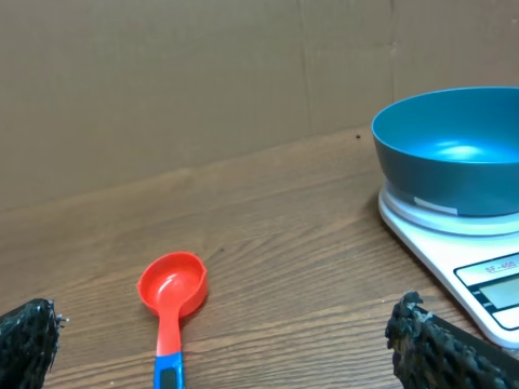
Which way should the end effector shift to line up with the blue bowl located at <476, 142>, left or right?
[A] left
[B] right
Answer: B
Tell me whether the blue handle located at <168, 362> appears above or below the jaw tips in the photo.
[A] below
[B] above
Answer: A
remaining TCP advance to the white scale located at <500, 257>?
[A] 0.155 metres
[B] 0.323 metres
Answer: A
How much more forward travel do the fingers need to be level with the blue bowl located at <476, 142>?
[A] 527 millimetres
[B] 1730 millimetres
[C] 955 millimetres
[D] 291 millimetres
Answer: D
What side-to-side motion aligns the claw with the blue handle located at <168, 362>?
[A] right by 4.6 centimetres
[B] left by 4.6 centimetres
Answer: B
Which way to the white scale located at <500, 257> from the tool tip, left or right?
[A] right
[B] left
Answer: A
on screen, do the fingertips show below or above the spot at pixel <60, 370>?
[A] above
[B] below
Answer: A
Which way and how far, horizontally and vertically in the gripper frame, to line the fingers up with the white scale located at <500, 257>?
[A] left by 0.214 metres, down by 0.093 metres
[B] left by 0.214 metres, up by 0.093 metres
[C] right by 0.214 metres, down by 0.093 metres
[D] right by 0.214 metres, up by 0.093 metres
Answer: C
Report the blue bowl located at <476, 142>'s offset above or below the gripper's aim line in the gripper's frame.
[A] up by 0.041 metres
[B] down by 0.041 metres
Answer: B
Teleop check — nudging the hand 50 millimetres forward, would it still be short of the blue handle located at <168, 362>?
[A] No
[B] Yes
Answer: B
